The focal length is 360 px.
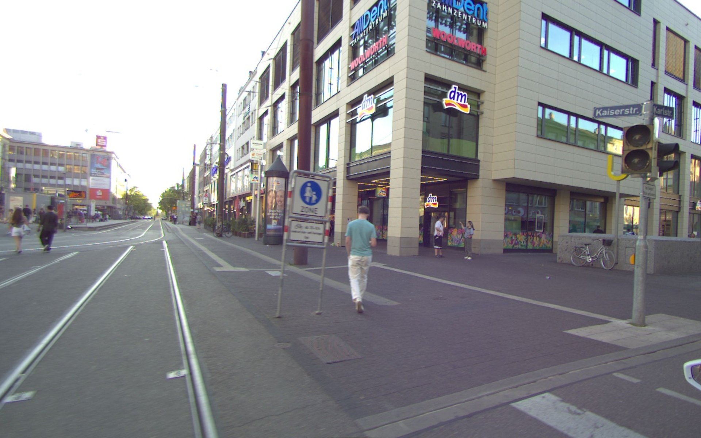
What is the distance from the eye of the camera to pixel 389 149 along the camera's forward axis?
54.8 feet

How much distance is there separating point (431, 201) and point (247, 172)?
2703cm

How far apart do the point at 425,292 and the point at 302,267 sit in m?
5.08

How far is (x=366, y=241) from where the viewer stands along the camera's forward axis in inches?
248

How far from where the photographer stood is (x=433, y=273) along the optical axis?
1109 cm

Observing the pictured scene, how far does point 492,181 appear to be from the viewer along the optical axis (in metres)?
18.7

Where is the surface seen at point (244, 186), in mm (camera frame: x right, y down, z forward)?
(-13065, -4056, 43403)

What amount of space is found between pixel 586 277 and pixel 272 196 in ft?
54.6

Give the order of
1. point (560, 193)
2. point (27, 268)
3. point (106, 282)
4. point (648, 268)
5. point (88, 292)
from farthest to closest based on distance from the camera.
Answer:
1. point (560, 193)
2. point (648, 268)
3. point (27, 268)
4. point (106, 282)
5. point (88, 292)

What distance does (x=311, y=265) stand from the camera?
12697mm

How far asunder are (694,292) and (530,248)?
36.6 feet

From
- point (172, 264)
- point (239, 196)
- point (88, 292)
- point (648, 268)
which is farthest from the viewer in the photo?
point (239, 196)

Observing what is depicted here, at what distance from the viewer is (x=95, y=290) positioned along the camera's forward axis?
7.01 meters

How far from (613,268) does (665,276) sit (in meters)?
1.58

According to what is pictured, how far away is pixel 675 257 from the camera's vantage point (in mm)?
14214

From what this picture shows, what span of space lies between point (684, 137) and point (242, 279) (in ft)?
123

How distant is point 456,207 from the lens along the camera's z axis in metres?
25.5

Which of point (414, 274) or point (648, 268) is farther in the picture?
point (648, 268)

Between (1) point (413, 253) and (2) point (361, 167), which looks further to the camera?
(2) point (361, 167)

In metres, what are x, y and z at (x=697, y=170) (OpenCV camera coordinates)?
(31.07, -4.46, 32.45)

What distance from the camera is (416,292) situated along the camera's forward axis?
27.4 feet

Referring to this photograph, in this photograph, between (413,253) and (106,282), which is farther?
(413,253)

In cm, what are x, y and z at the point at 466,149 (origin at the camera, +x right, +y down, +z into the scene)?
(633, -387, 2009)
